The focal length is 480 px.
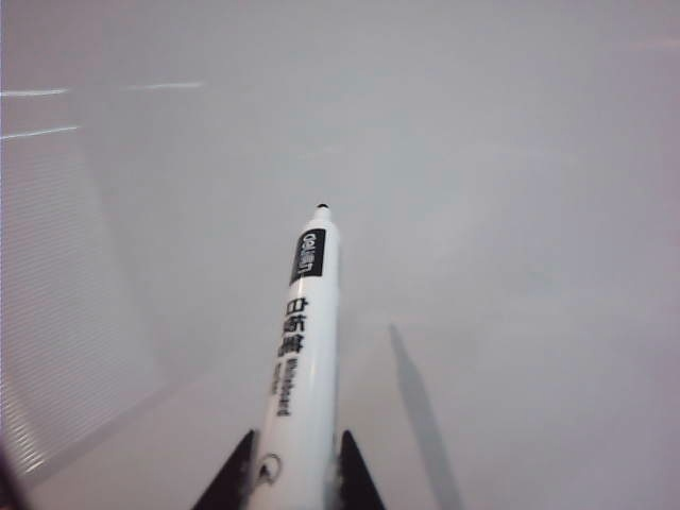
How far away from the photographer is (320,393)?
0.103 meters

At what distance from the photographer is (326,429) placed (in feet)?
0.320

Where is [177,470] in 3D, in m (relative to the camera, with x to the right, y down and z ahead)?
(-0.159, 0.205, 0.459)

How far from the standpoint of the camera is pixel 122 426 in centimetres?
48.2

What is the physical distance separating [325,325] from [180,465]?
0.412m

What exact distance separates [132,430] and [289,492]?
46.5 centimetres

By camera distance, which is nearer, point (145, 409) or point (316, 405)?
point (316, 405)

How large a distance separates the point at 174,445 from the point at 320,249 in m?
0.388

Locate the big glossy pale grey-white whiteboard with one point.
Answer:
(511, 191)

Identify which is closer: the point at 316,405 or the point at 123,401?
the point at 316,405

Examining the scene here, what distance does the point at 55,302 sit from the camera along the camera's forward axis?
47.5 centimetres

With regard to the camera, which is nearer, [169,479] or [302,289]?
[302,289]

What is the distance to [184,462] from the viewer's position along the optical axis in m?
0.453

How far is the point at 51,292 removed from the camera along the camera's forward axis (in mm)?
474

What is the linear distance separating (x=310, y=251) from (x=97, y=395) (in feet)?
1.450

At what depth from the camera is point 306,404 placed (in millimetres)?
99

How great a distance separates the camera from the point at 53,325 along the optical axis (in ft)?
1.597

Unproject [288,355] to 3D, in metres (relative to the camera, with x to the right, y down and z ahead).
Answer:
(-0.013, 0.023, 0.110)
